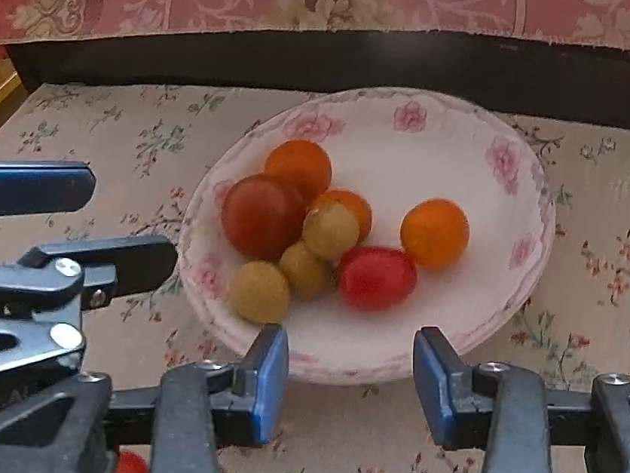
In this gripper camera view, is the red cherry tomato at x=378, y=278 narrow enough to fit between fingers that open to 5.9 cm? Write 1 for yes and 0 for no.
1
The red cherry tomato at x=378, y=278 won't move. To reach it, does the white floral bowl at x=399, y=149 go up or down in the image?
down
